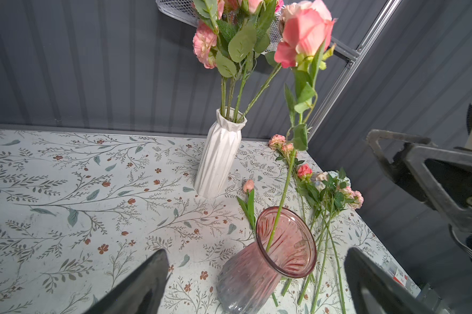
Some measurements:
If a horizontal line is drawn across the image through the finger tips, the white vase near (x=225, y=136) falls above it.
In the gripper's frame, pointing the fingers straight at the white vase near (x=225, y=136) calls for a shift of 6.6 centimeters to the left and 5.6 centimeters down.
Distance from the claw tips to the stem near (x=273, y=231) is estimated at 21.3 centimeters.
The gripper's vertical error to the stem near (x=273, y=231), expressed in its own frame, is 14.9 centimeters down.
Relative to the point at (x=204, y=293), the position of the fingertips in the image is higher.
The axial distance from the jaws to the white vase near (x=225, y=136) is 31.8 centimeters.
